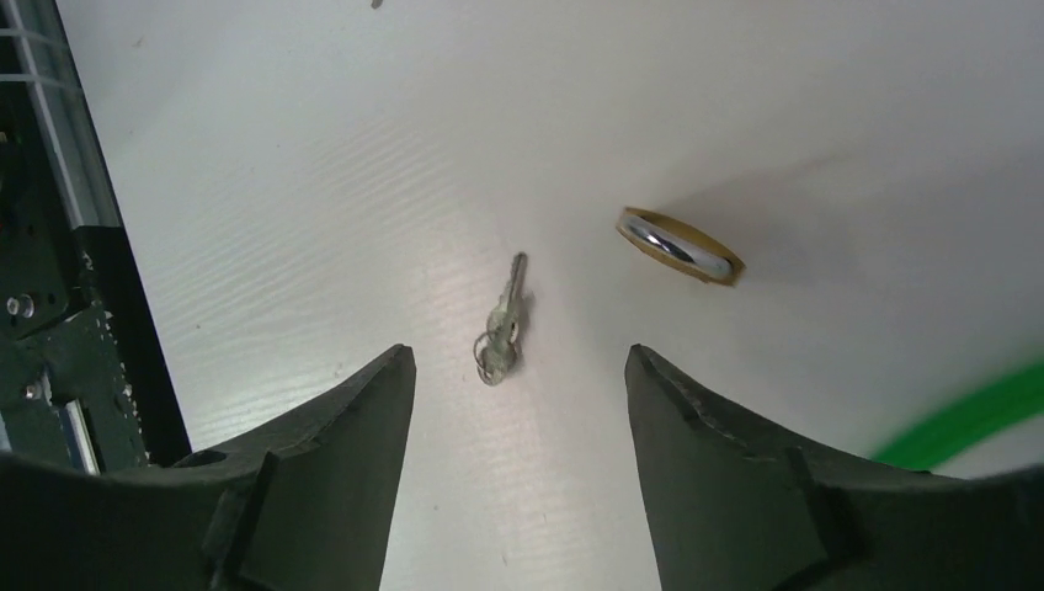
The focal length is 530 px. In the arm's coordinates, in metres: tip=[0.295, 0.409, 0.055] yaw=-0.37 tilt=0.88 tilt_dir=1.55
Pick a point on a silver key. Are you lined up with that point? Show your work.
Silver key: at (497, 356)
Spot straight below the gripper: (570, 333)
Error right in the picture ≈ -0.027 m
Error up in the picture ≈ -0.010 m
Picture right, in the arm's axes = (cos(yaw), sin(yaw)) = (cos(-0.37), sin(-0.37)) = (0.932, -0.362)
Picture up, in the arm's axes = (-sin(yaw), cos(yaw)) = (0.362, 0.932)
Move = error right * picture right + error up * picture up = -0.027 * (0.932, -0.362) + (-0.010) * (0.362, 0.932) = (-0.029, 0.000) m
Goal = tip + move = (0.295, 0.409) + (-0.029, 0.000) = (0.266, 0.409) m
Distance to move = sqrt((-0.029)^2 + 0.000^2) = 0.029 m
Lined up (within 0.02 m)? 0.029 >= 0.02, so no
